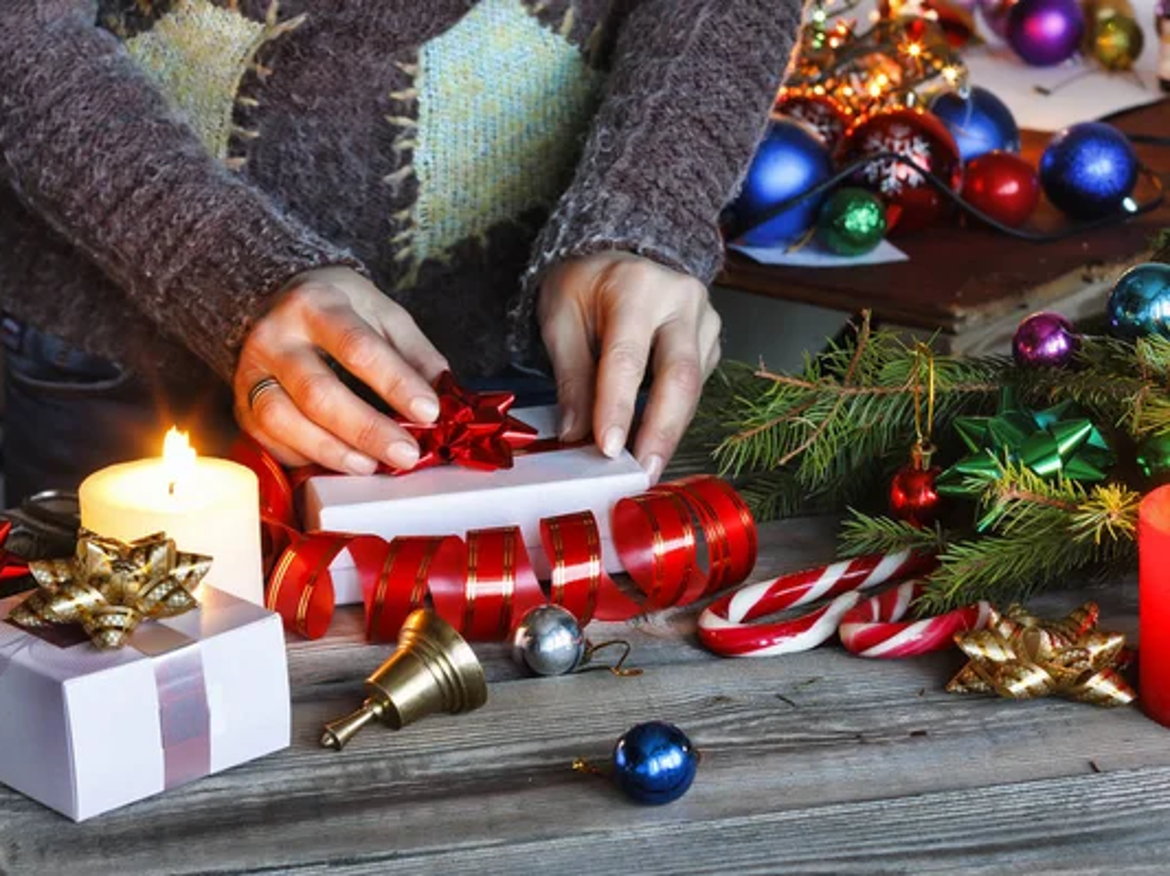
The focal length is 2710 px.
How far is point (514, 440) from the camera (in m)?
1.432
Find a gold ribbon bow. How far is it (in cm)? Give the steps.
Location: (113, 587)
Endpoints: (9, 613), (209, 567)
Size in pixels = √((209 - 9)² + (613 - 567)²) = 205 px
Real size ≈ 8.7 cm
Depth = focal length × real size / size in pixels = 2710 × 8.7 / 205 = 115.0 cm
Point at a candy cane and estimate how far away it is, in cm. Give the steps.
Location: (793, 596)
Endpoints: (703, 642), (929, 556)
Size in pixels = √((929 - 703)² + (642 - 556)²) = 242 px
Real size ≈ 11.7 cm
Depth = focal length × real size / size in pixels = 2710 × 11.7 / 242 = 131.0 cm
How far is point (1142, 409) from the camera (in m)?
1.310
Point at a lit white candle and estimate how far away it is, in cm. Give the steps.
Location: (185, 510)
Endpoints: (95, 473), (260, 545)
Size in pixels = √((260 - 95)² + (545 - 473)²) = 180 px
Real size ≈ 8.4 cm
Depth = focal length × real size / size in pixels = 2710 × 8.4 / 180 = 126.5 cm
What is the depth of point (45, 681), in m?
1.116
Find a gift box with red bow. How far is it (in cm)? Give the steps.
Location: (477, 492)
Endpoints: (301, 519), (639, 466)
Size in pixels = √((639 - 301)² + (519 - 466)²) = 342 px
Real size ≈ 17.3 cm
Depth = focal length × real size / size in pixels = 2710 × 17.3 / 342 = 137.1 cm
